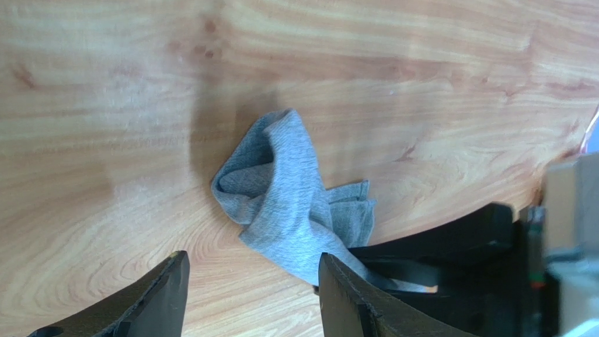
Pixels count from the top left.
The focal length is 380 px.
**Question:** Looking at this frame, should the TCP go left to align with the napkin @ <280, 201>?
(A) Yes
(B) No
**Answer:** (B) No

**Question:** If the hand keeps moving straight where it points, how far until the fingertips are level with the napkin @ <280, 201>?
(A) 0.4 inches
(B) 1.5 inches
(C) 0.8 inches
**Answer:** (B) 1.5 inches

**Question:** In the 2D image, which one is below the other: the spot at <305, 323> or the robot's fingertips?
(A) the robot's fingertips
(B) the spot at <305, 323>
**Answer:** (B) the spot at <305, 323>

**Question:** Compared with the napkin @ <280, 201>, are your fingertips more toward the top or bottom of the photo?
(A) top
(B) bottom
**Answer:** (B) bottom

